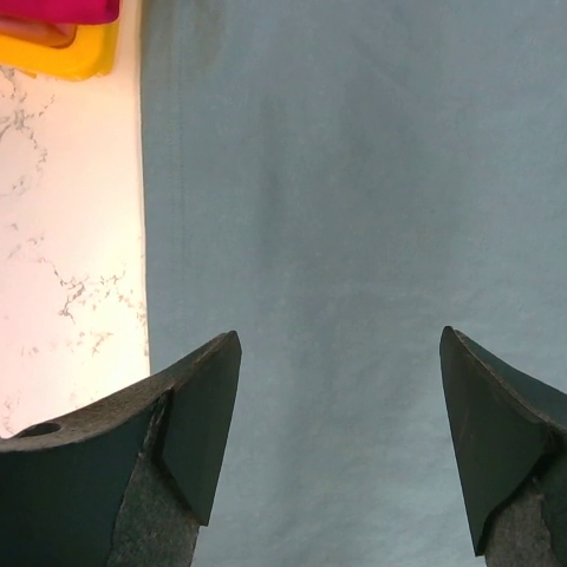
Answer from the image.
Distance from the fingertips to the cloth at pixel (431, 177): nineteen centimetres.
